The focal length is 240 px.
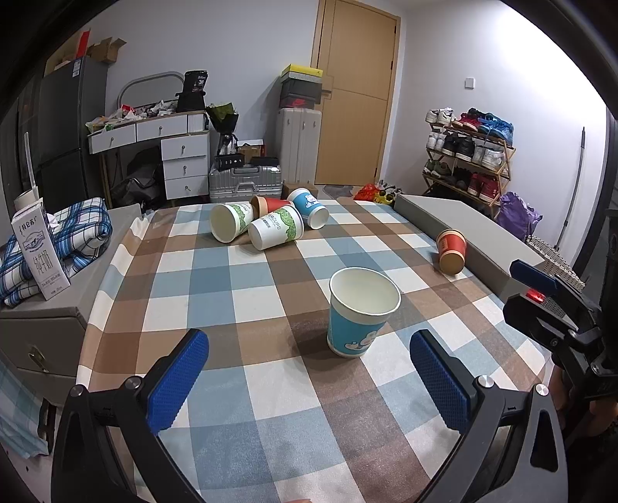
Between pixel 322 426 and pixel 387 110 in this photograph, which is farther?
pixel 387 110

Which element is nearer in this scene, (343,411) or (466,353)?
(343,411)

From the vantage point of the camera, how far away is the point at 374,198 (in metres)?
1.970

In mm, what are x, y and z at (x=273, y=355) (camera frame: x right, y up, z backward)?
(-39, -98, -244)

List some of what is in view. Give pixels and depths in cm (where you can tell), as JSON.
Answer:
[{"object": "red cup", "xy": [451, 252], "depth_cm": 39.5}, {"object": "grey box", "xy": [464, 228]}, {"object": "checked tablecloth", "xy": [247, 294], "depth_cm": 32.1}]

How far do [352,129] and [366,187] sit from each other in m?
0.635

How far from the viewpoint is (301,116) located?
1444 mm

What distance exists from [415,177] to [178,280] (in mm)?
2254

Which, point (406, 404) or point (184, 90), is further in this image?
point (184, 90)

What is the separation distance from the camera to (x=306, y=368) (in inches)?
9.25

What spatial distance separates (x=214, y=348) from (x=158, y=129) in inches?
64.68

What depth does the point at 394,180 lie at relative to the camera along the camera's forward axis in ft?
7.590

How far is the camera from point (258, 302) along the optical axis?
12.15 inches

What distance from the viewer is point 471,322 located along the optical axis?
30.9cm

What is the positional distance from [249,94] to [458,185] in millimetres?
1785

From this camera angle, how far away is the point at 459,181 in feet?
4.244

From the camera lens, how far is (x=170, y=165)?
1356 millimetres

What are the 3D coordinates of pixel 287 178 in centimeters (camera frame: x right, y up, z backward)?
(-16.2, 64.1, -168.5)
